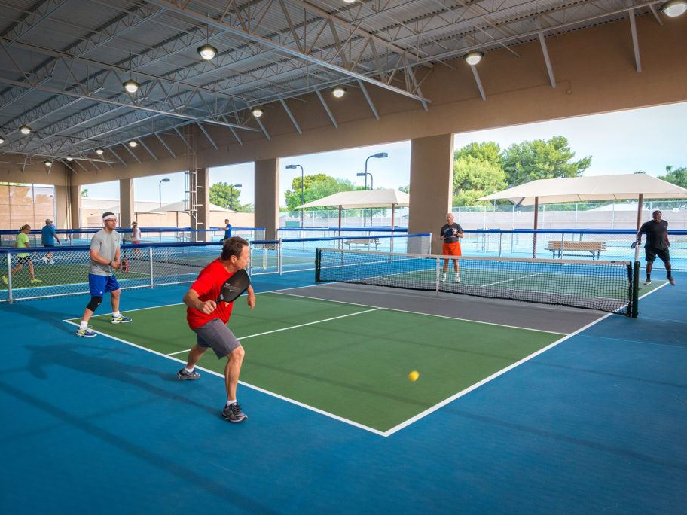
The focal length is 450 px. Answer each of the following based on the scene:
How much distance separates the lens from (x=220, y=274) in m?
3.95

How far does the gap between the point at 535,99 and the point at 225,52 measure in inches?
472

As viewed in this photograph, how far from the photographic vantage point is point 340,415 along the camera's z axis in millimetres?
4188

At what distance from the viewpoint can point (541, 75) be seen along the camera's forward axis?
53.9 ft

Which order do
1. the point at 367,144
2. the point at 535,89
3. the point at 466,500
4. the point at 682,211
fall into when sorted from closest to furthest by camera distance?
the point at 466,500 → the point at 535,89 → the point at 367,144 → the point at 682,211

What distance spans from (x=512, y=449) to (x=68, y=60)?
21.6 m

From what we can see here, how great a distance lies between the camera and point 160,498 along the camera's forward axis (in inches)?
114

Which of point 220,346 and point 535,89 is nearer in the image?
point 220,346

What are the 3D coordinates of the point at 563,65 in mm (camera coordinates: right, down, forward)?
(7696, -6724, 15968)

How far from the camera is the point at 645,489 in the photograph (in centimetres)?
312

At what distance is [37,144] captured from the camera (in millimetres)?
35080

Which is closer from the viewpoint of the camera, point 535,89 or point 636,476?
point 636,476

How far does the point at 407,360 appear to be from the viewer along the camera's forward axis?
19.3 feet

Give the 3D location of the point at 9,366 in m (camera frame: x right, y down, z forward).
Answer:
(-4.12, 1.34, 5.43)

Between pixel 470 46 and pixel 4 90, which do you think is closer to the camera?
pixel 470 46

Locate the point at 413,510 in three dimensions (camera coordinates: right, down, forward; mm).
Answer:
(435, 1588, 2826)

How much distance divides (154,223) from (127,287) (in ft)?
133

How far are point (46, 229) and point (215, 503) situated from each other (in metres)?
15.1

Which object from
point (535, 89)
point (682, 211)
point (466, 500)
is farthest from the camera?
point (682, 211)

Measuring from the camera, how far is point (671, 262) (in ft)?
63.9

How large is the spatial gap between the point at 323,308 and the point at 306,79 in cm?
1580

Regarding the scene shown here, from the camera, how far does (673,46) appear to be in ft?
46.0

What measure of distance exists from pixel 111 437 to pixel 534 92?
1737 centimetres
